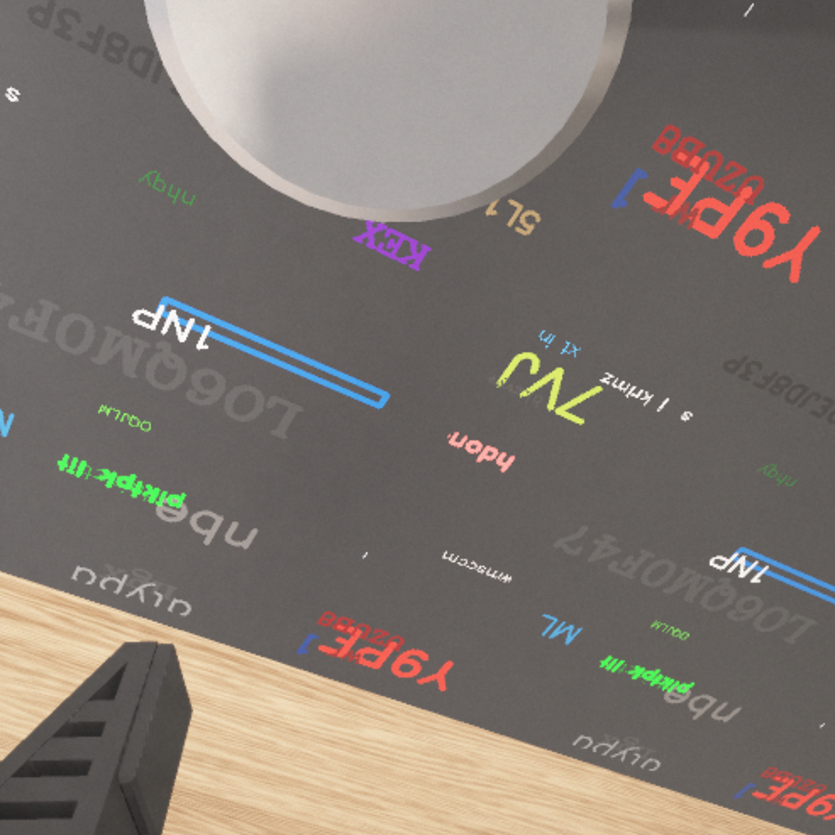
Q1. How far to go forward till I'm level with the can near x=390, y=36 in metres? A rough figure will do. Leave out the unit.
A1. 0.06

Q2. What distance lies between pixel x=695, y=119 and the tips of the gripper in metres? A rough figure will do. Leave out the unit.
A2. 0.19

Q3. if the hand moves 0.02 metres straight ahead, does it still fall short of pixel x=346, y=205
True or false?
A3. true

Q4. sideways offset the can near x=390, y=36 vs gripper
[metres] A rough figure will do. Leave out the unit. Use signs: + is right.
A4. -0.02

